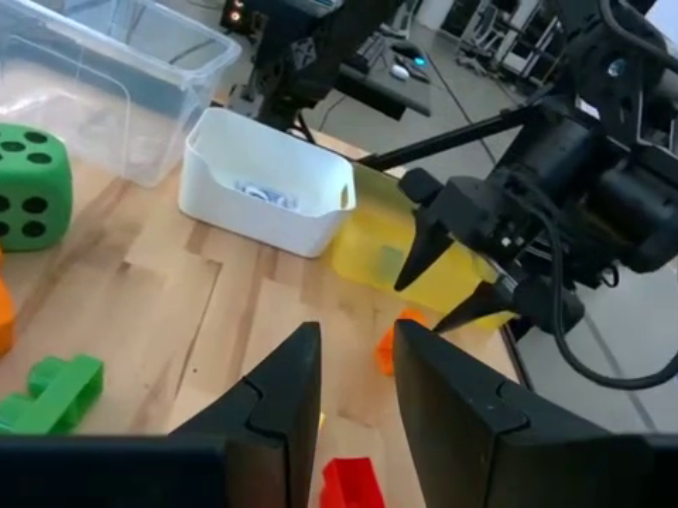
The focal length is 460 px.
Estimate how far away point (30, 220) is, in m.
0.37
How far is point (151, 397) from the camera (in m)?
0.34
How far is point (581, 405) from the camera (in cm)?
201.8
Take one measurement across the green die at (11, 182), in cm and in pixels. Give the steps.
Real size: about 10.3 cm
Opposite edges: (11, 124), (11, 250)
Apparent size = 250 - 124 = 126 px
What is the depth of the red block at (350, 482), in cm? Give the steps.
Real size: about 3.6 cm
Opposite edges: (325, 482), (377, 482)
Apparent size = 377 - 325 = 52 px
Distance from the camera = focal length * real size / apparent size = 460 * 3.6 / 52 = 31.8 cm
